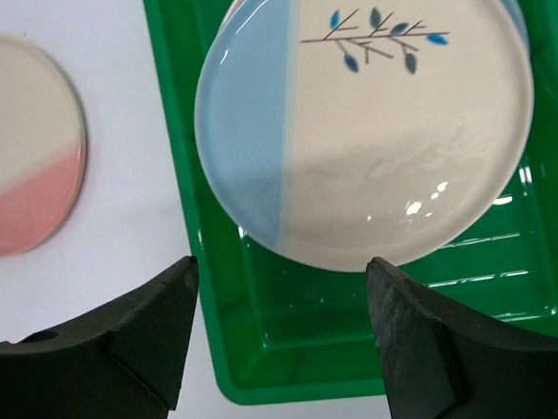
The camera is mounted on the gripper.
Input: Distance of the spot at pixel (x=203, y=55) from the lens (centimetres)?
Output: 30.6 centimetres
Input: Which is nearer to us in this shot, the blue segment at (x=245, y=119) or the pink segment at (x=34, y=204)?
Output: the blue segment
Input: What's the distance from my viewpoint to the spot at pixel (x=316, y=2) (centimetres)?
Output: 24.1 centimetres
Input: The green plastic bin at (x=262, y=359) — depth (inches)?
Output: 11.3 inches
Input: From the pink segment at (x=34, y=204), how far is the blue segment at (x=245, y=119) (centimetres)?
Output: 23.2 centimetres
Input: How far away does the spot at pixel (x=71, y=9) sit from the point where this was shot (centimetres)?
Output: 33.9 centimetres
